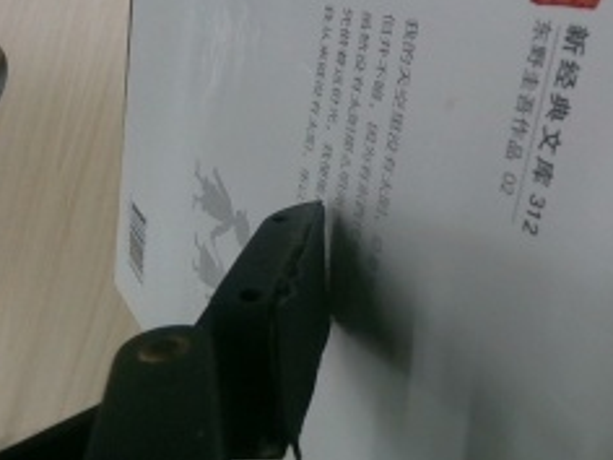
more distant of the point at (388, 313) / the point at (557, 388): point at (388, 313)
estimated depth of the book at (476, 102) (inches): 3.0
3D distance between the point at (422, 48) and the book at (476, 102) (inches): 0.5
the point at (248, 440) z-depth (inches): 3.1
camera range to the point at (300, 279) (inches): 3.4
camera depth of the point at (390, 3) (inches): 3.5
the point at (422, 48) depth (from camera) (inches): 3.3
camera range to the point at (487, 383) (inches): 3.2
